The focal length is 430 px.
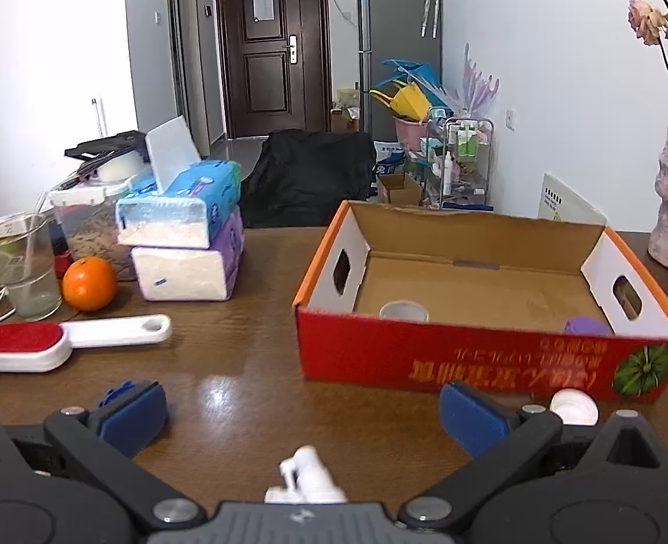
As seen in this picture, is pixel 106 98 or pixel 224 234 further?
pixel 106 98

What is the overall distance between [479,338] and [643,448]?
224 millimetres

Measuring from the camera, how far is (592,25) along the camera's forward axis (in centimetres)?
99.5

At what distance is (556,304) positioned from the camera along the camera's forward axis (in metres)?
0.44

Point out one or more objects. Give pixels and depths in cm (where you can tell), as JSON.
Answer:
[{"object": "purple gear-shaped cap", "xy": [587, 326]}, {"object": "lint brush", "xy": [64, 341], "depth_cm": 34.8}, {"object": "white bottle cap", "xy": [574, 407], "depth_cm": 28.6}, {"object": "open cardboard box", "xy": [480, 361], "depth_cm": 30.5}, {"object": "tape roll", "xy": [403, 309]}, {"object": "white spray nozzle", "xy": [307, 480], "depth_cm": 23.7}]

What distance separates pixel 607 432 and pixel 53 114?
3137 millimetres

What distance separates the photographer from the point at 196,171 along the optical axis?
440mm

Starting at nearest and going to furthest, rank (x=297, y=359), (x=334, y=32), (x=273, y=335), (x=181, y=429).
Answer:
(x=181, y=429)
(x=297, y=359)
(x=273, y=335)
(x=334, y=32)

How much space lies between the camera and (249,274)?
1.648 ft

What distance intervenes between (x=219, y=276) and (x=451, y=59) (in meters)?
2.61

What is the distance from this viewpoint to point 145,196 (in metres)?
0.39

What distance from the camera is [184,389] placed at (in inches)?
13.23

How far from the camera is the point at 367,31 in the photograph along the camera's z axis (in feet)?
8.68

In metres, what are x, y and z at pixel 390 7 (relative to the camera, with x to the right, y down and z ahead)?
(0.417, -1.802, 2.543)

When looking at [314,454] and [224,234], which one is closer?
[314,454]

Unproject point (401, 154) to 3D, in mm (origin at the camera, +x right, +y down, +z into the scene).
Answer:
(451, -772, 2769)

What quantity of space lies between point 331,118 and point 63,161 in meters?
2.79

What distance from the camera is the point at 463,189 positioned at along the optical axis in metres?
2.08
